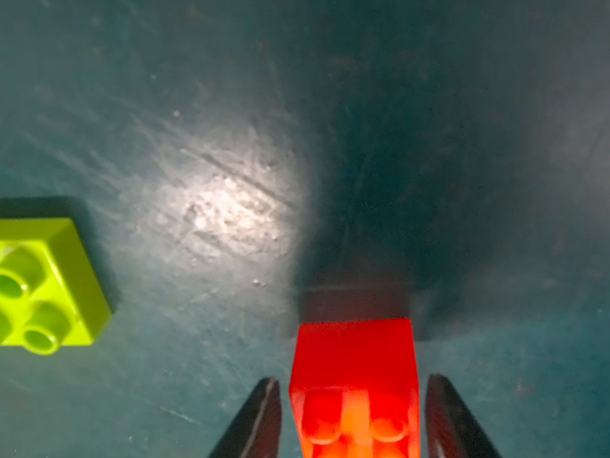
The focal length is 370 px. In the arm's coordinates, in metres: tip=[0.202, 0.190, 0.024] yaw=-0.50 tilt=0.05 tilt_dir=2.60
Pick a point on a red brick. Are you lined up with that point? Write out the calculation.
Red brick: at (354, 352)
Where the gripper would land: (343, 403)
Gap right in the picture ≈ 0.003 m
Gap up in the picture ≈ 0.012 m
Picture right, in the arm's axes = (cos(yaw), sin(yaw)) = (cos(-0.50), sin(-0.50)) = (0.878, -0.479)
Picture up, in the arm's axes = (-sin(yaw), cos(yaw)) = (0.479, 0.878)
Move = gap right × picture right + gap up × picture up = 0.003 × (0.878, -0.479) + 0.012 × (0.479, 0.878) = (0.008, 0.009) m
Goal = tip + move = (0.202, 0.190) + (0.008, 0.009) = (0.210, 0.199) m
Distance to move = √(0.008² + 0.009²) = 0.012 m
Lined up (within 0.02 m)? 0.012 < 0.02, so yes
